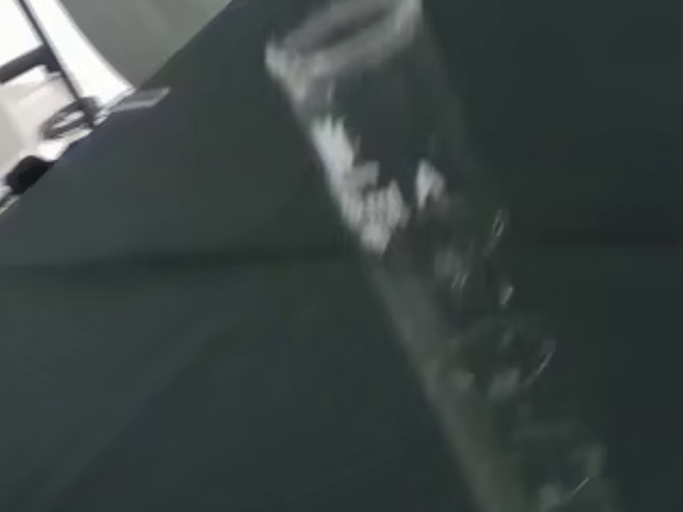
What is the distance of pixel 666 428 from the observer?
419mm

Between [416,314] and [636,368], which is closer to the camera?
[636,368]

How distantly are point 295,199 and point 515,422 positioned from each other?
23.9cm

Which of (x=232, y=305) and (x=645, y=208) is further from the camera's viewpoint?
(x=232, y=305)

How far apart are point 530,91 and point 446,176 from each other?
7.2cm

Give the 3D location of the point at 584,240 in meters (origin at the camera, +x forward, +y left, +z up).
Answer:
(0.523, -0.095, 0.006)

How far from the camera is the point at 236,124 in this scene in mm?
773

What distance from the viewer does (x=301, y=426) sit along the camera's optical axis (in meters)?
0.496

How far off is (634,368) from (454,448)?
2.57 inches

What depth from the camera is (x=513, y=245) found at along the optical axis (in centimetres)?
54.1

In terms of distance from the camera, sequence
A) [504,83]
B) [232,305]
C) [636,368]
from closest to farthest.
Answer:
1. [636,368]
2. [232,305]
3. [504,83]

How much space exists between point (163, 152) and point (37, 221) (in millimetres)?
85

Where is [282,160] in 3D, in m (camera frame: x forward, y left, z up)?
(0.704, 0.032, 0.051)

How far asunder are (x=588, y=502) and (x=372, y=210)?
0.236m

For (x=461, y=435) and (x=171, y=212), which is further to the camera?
(x=171, y=212)

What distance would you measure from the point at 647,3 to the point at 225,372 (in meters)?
0.299

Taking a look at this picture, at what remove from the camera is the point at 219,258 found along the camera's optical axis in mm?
637

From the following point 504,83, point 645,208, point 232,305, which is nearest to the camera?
point 645,208

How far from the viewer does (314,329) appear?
0.549 metres

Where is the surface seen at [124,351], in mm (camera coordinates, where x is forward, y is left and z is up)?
(599, 99, -44)

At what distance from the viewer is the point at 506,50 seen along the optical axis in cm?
70.2

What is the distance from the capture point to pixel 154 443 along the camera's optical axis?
1.723ft

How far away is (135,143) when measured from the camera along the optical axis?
81.5 cm
